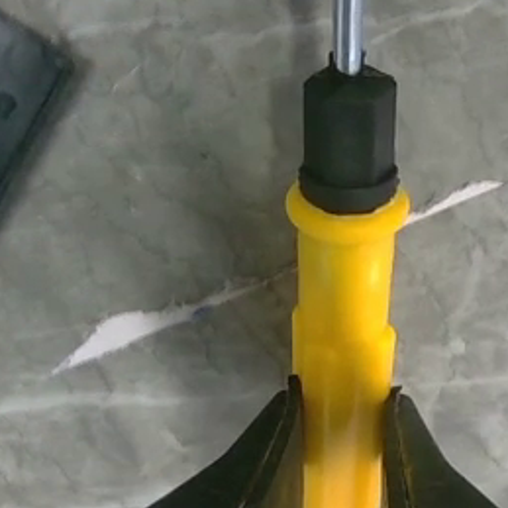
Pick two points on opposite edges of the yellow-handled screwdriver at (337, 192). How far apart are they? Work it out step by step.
True span ≈ 1.7 cm
Opposite edges: (291, 192), (403, 192)
Span in pixels = 403 - 291 = 112 px
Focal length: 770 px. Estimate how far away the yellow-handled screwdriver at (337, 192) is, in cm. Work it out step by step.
Depth = focal length × true span / span in pixels = 770 × 1.7 / 112 = 11.7 cm
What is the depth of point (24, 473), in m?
0.152
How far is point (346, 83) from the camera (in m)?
0.109
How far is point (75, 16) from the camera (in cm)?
11.3
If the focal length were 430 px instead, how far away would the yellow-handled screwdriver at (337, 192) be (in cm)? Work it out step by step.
Depth = focal length × true span / span in pixels = 430 × 1.7 / 112 = 6.5 cm
